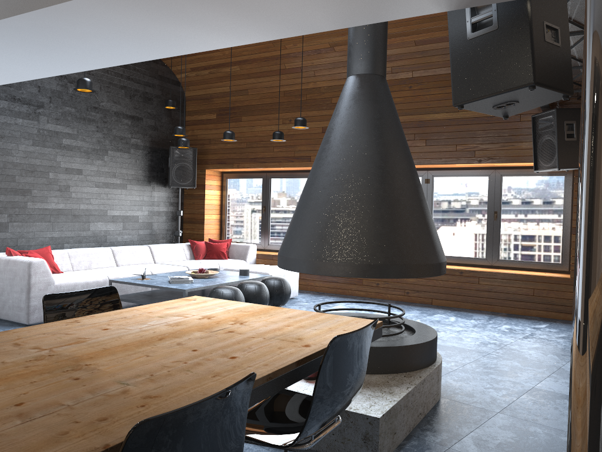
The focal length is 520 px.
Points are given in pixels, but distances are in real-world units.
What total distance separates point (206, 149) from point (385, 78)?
6.07 m

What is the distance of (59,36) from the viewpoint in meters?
3.10

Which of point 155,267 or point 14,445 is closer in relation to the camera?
point 14,445

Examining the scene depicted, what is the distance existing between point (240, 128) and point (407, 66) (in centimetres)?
302

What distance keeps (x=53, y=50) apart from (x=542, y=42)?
9.55 feet

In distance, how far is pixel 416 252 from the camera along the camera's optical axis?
3271 millimetres

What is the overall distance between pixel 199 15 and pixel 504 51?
5.05ft

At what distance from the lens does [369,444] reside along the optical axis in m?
2.57

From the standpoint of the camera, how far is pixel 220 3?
8.35ft

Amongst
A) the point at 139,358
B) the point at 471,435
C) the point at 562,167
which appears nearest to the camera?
the point at 139,358

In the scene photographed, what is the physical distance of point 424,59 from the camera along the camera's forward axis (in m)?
7.24

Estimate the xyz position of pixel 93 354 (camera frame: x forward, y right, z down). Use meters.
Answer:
(1.81, -0.72, 0.45)

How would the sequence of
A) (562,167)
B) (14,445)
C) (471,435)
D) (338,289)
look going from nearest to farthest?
(14,445)
(471,435)
(562,167)
(338,289)

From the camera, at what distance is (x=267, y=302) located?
5749mm

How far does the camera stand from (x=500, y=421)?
3.19 metres

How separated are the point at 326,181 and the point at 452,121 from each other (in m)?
4.30

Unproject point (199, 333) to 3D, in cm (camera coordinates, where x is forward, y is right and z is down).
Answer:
(217, -42, 45)

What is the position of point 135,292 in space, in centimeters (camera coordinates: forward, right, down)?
(645, -205, 83)

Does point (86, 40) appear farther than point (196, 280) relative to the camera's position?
No

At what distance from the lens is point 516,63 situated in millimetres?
2451

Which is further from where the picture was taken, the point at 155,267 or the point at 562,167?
the point at 155,267

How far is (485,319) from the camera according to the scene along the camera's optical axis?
20.9 feet

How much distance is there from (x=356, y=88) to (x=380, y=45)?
1.17 feet
